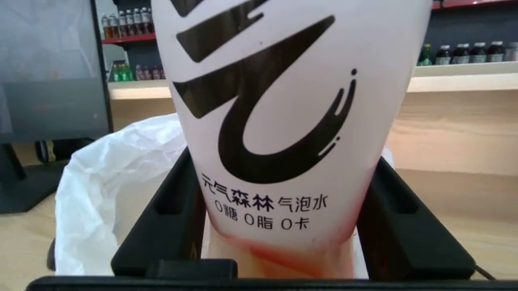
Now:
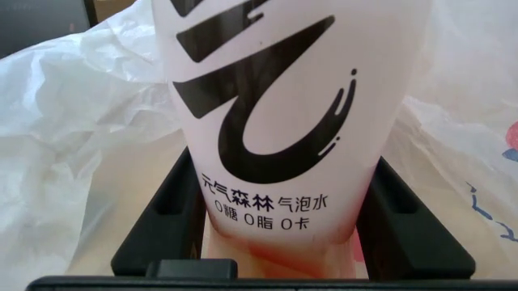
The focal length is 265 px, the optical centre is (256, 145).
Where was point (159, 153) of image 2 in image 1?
[157, 187]
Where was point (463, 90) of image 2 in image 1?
hidden
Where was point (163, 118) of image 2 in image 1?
[161, 168]
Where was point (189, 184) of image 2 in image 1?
on the gripper
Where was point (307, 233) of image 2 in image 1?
moved
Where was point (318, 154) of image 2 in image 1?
on the gripper
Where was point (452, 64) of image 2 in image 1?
hidden
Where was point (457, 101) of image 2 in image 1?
hidden
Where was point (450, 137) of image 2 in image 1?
hidden
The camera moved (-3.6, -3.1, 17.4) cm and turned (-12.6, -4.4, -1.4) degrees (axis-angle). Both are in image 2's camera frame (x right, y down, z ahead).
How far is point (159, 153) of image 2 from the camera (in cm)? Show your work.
In image 1: (157, 187)
Lens distortion: small
Without the rotation = (157, 187) rotated by (12.6, 4.4, 1.4) degrees = (180, 126)
Disparity in y = 126 - 153 = -27 px
Pixels from centre = 126 - 145 = -19 px
Depth = (focal length * move down - pixels from centre * move ahead) / disparity = (265 * (-3.1) - (-19) * 17.4) / (-27) = (-821.5 - (-330.6)) / (-27) = -490.9 / (-27) = 18.2 cm
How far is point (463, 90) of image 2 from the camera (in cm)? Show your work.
In image 1: hidden, so can't triangulate
Depth ≈ 12.1 cm
